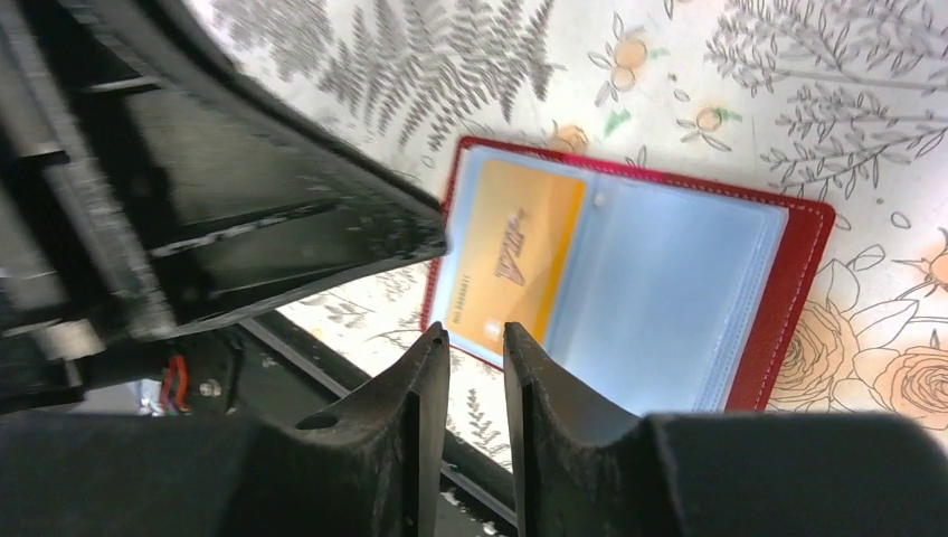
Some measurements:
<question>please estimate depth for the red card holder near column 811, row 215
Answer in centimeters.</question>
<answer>16.4 centimeters</answer>
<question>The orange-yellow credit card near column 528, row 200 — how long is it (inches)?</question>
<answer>3.4 inches</answer>
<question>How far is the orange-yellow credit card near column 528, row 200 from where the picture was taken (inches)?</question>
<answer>8.5 inches</answer>
